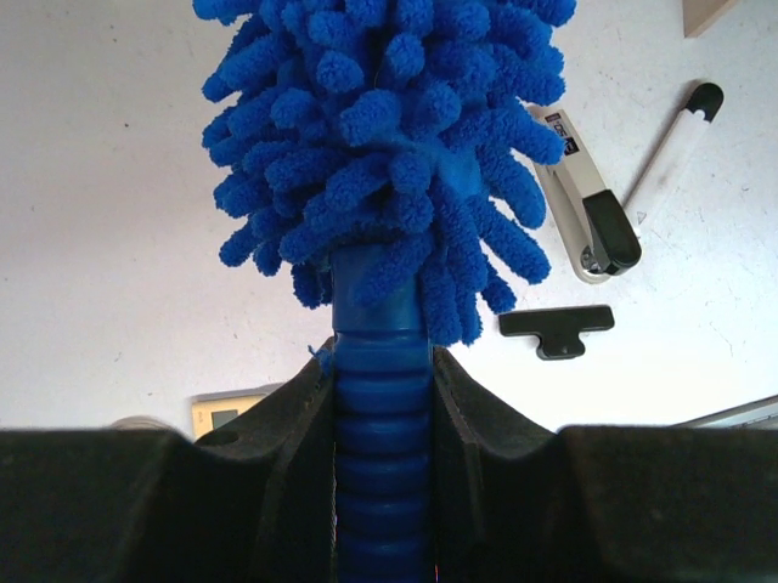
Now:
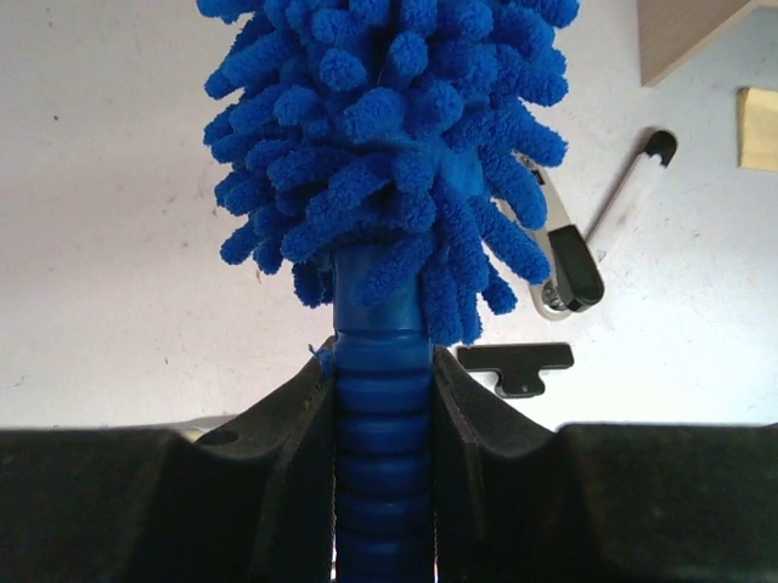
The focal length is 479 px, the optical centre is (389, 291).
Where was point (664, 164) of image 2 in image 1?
[708, 119]
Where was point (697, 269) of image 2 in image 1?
[746, 225]
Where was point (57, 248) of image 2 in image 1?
[135, 240]
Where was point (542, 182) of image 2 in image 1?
[576, 150]
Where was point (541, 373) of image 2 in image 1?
[581, 335]
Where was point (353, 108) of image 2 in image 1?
moved
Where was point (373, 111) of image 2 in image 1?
moved
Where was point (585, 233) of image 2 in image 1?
[624, 196]
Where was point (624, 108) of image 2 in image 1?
[665, 63]
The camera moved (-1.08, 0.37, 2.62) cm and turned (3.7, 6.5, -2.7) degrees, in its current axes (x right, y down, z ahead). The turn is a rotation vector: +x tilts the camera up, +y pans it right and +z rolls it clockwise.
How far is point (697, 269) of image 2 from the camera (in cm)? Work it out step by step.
Same point in image 1: (746, 225)
Lens distortion: small
Corrected for the turn = (746, 225) rotated by (-3.7, -6.5, 2.7) degrees = (668, 274)
Shift in x = 668 - 697 = -29 px
Pixels from centre = 668 - 389 = 279 px
Depth = (focal length * move right - pixels from centre * move ahead) / shift = (479 * (-1.08) - 279 * 2.62) / (-29) = (-517.32 - 730.98) / (-29) = -1248.3 / (-29) = 43.0 cm
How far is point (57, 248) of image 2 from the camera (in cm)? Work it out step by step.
Same point in image 1: (135, 240)
Lens distortion: small
Corrected for the turn = (135, 240) rotated by (-3.7, -6.5, 2.7) degrees = (65, 255)
Shift in x = 65 - 57 = 8 px, too small to triangulate
Depth ≈ 37.0 cm
